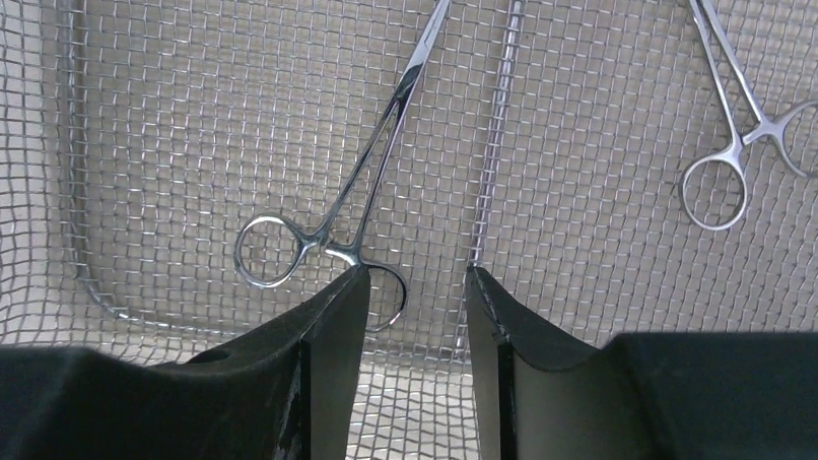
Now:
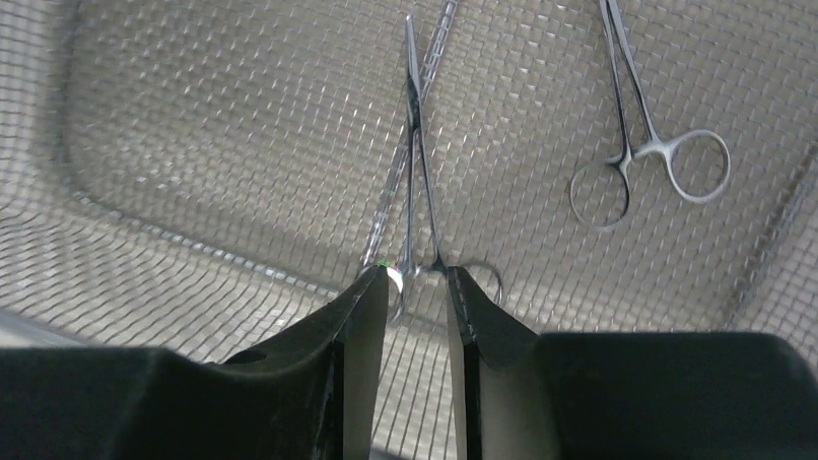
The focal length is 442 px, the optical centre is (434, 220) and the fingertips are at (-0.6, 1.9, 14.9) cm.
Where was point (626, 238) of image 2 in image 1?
[742, 232]
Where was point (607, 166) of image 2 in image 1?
[713, 160]
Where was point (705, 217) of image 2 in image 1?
out of view
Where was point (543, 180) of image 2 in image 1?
[645, 189]
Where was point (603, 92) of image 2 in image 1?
[696, 84]
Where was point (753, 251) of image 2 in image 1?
out of view
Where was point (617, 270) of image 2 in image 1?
[738, 271]
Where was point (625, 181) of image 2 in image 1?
[737, 173]
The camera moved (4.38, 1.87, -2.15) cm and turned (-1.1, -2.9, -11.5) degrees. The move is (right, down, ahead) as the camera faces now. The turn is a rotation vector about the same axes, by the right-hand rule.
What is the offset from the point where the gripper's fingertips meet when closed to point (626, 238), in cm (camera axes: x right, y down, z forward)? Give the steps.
In image 1: (742, 232)
Lens distortion: small
With the camera's turn undone = (742, 232) rotated by (1.1, 2.9, 11.5) degrees = (768, 289)
Shift in x = 768 - 626 = 142 px
Pixels from centre = 768 - 434 = 334 px
Depth = (focal length * move right - pixels from centre * move ahead) / shift = (442 * 4.38 - 334 * (-2.15)) / 142 = (1935.96 - (-718.1)) / 142 = 2654.06 / 142 = 18.7 cm
Right of the camera = (x - centre x) * depth / focal length = (626 - 434) * 18.7 / 442 = 8.1 cm
Down from the camera = (y - centre y) * depth / focal length = (238 - 220) * 18.7 / 442 = 0.8 cm
Offset = (right, down, depth) - fingertips = (8.1, 0.8, 18.7) - (-0.6, 1.9, 14.9) = (8.7, -1.1, 3.8) cm
Is that point where the fingertips would close? no
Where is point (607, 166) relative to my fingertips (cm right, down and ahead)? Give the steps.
In image 1: (713, 160)
Lens distortion: small
With the camera's turn undone = (713, 160) rotated by (1.1, 2.9, 11.5) degrees = (753, 210)
Shift in x = 753 - 607 = 146 px
Pixels from centre = 753 - 434 = 319 px
Depth = (focal length * move right - pixels from centre * move ahead) / shift = (442 * 4.38 - 319 * (-2.15)) / 146 = (1935.96 - (-685.85)) / 146 = 2621.81 / 146 = 18.0 cm
Right of the camera = (x - centre x) * depth / focal length = (607 - 434) * 18.0 / 442 = 7.0 cm
Down from the camera = (y - centre y) * depth / focal length = (166 - 220) * 18.0 / 442 = -2.2 cm
Offset = (right, down, depth) - fingertips = (7.0, -2.2, 18.0) - (-0.6, 1.9, 14.9) = (7.6, -4.1, 3.1) cm
Is that point where the fingertips would close? no
